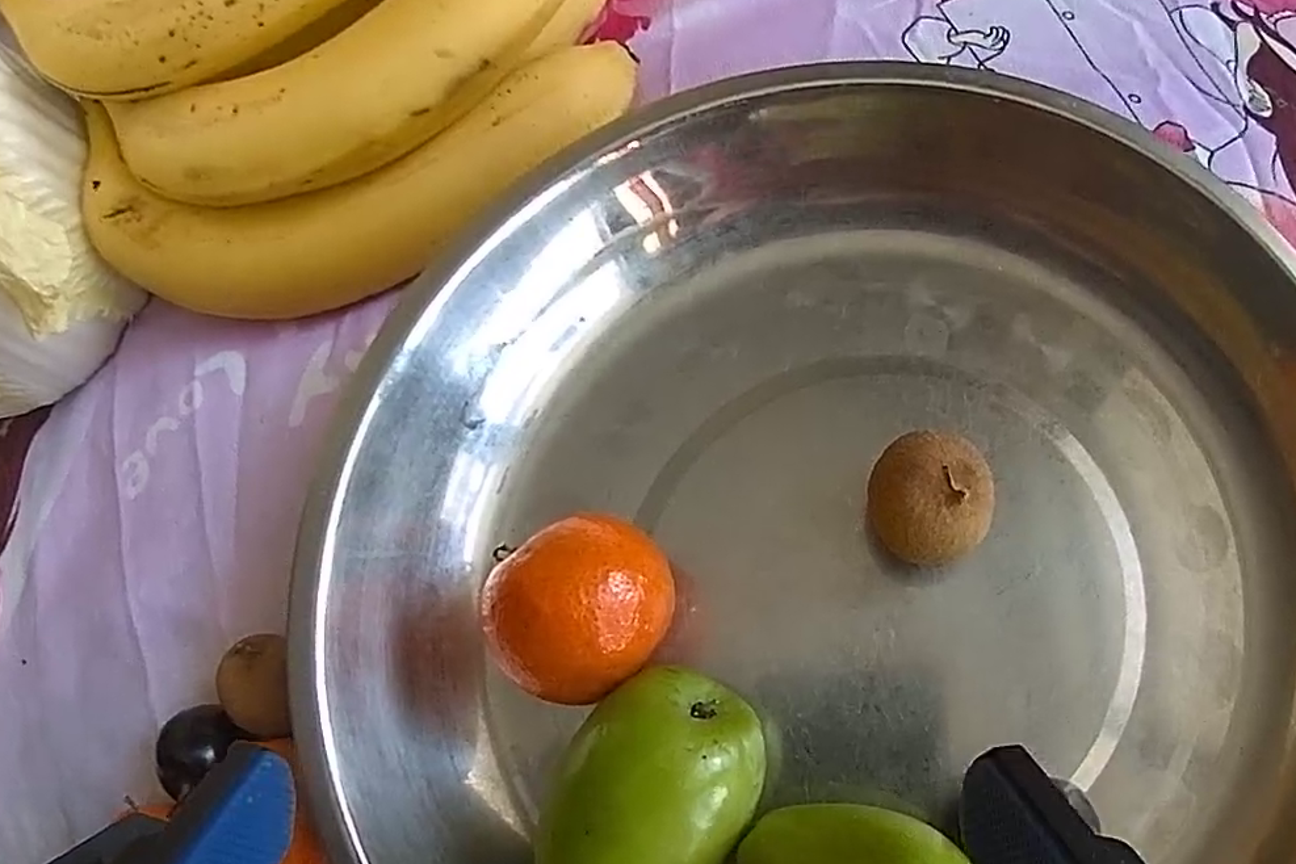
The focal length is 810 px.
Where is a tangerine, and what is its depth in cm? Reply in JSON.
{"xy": [579, 608], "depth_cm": 14.2}
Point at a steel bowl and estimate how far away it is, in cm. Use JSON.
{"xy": [688, 336], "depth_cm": 18.5}
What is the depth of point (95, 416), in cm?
23.5
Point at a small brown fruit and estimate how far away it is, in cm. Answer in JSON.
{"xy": [930, 483], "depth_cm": 14.0}
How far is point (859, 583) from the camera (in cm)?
16.1
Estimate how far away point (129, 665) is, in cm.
20.1
